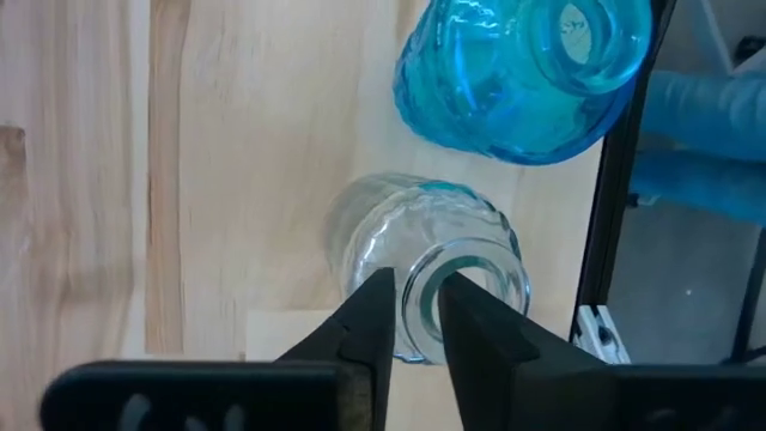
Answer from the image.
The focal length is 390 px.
[request] sideways offset the teal vase @ (522, 73) vs gripper
Roughly is fine.
[reply] Something like 27 millimeters to the right.
[request] In the approach direction, what's the distance between the fingertips and the teal vase @ (522, 73)? Roughly is fine.
[reply] It's 17 millimeters.
